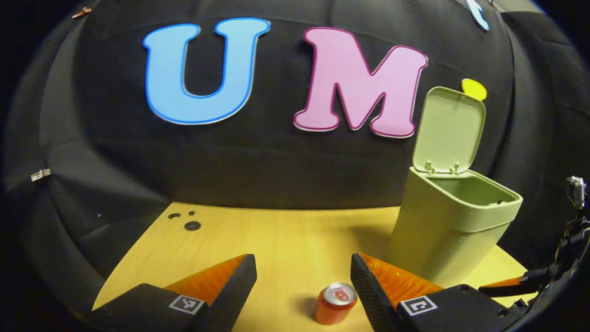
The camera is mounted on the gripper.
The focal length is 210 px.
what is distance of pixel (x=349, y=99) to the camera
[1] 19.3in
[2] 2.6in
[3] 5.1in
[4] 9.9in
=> 1
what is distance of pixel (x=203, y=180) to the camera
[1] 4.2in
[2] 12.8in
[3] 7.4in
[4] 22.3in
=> 4
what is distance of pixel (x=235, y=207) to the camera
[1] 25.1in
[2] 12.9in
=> 1
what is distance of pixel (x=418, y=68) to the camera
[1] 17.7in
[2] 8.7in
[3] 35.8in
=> 1
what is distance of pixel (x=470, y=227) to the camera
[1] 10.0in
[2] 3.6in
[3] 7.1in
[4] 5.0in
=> 3
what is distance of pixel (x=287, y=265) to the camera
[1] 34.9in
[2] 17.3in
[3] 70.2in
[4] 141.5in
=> 2
